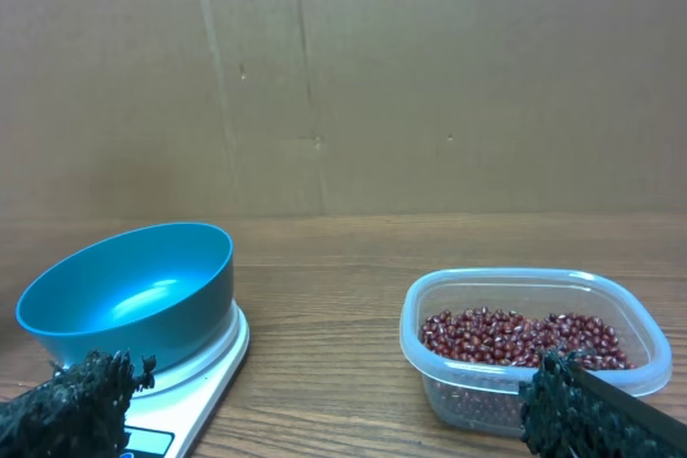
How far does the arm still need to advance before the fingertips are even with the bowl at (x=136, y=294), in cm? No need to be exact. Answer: 27
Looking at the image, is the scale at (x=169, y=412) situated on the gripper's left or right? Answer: left
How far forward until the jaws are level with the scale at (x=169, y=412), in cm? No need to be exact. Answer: 15
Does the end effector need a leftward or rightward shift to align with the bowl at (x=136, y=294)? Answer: left
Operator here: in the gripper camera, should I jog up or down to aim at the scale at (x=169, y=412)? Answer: down
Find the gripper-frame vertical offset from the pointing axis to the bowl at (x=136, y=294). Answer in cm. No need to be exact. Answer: 16 down
